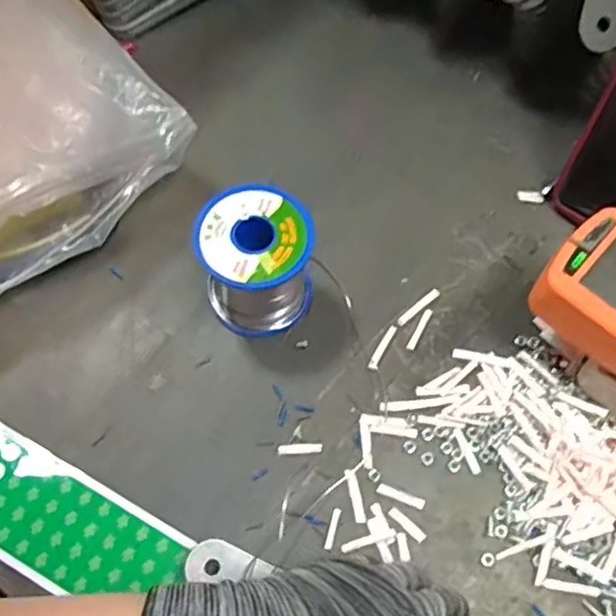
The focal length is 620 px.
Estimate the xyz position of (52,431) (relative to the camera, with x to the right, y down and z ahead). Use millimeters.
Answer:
(-153, 74, 365)

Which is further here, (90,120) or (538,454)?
(90,120)

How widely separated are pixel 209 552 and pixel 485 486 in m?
0.159

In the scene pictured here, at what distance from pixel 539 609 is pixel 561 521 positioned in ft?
0.158

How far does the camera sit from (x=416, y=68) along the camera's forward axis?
50.8 cm

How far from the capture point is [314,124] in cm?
47.3

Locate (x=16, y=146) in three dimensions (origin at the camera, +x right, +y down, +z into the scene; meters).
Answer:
(-0.165, -0.089, 0.369)

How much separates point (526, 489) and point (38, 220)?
0.329 meters

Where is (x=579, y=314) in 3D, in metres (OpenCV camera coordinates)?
(0.137, 0.005, 0.319)

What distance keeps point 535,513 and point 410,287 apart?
0.520 ft

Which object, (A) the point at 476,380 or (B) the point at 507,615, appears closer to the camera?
(B) the point at 507,615

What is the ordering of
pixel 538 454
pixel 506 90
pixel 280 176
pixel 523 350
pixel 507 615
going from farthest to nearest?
pixel 506 90 > pixel 280 176 > pixel 523 350 > pixel 538 454 > pixel 507 615

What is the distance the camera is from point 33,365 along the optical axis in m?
0.384

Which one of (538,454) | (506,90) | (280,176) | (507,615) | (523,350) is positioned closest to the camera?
(507,615)

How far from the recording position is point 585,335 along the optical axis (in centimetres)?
32.1

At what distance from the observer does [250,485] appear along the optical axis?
350 mm

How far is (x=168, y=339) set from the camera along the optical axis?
0.395 meters

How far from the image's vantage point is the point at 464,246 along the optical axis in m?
0.428

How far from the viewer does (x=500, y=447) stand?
35.5 cm

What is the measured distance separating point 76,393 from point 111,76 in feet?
0.631

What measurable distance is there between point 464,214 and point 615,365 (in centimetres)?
16.1

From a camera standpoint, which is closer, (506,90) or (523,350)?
(523,350)

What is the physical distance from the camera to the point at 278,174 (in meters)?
0.447
